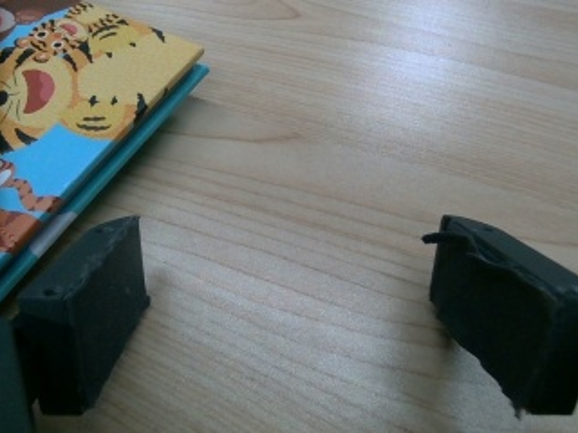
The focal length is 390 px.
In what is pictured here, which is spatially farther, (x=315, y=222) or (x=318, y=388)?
(x=315, y=222)

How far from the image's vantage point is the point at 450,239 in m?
0.083

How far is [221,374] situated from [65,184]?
58 mm

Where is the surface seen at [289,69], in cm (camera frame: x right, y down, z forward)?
(0.0, -5.3, 14.0)

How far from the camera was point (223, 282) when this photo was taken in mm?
102

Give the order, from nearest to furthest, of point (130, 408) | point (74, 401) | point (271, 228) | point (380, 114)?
1. point (74, 401)
2. point (130, 408)
3. point (271, 228)
4. point (380, 114)

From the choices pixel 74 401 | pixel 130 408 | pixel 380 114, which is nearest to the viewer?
pixel 74 401

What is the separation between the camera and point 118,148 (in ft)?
0.335

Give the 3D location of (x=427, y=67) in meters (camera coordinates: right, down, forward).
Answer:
(0.049, -0.054, 0.145)

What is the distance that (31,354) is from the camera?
0.188 ft

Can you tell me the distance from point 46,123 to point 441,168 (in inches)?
4.43

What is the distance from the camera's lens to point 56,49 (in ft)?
0.365

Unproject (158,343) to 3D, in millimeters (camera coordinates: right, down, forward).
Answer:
(-32, 31, 93)

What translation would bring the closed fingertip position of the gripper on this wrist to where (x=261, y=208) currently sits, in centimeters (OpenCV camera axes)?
(-0.7, -1.1, 0.1)

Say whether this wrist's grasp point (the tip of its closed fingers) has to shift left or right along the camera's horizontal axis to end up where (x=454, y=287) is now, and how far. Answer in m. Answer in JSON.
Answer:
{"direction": "right", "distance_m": 0.035}

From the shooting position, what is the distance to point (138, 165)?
4.64 inches

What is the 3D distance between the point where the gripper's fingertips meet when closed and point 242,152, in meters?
0.034

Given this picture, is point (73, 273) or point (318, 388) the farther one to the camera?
point (318, 388)

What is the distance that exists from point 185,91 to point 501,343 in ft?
0.331

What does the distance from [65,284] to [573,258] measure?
122 millimetres

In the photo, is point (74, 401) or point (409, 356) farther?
point (409, 356)

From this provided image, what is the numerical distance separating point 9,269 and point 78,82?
55mm

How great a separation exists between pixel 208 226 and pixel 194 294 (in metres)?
0.020

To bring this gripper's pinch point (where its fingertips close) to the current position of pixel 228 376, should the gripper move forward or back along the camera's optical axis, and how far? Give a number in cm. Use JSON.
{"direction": "back", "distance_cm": 2.2}

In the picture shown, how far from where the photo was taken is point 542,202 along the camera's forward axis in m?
0.118

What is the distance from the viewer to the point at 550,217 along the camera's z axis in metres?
0.116

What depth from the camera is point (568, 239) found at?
0.113 metres
